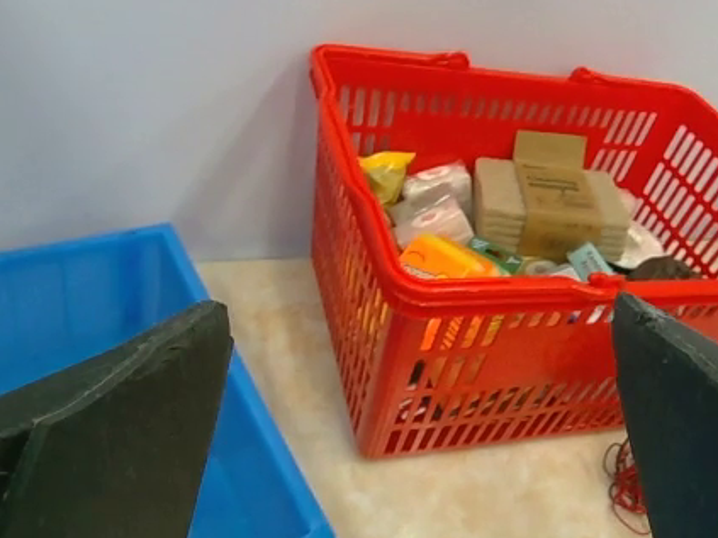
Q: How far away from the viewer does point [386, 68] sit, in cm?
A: 61.1 centimeters
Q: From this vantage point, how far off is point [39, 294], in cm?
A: 54.1 centimeters
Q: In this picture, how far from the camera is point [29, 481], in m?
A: 0.079 meters
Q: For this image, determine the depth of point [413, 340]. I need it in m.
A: 0.434 meters
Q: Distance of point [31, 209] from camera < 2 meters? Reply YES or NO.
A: YES
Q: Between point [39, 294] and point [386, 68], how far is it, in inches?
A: 13.8 inches
